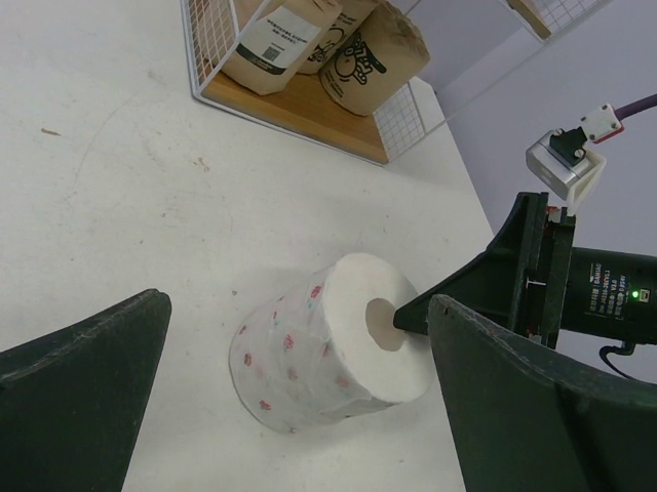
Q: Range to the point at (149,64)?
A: 42.0 centimetres.
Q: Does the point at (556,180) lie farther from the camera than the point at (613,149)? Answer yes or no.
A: no
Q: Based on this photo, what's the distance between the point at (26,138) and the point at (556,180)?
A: Close to 37.1 centimetres.
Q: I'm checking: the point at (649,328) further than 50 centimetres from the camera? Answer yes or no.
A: no
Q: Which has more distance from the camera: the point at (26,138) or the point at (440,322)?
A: It's the point at (26,138).
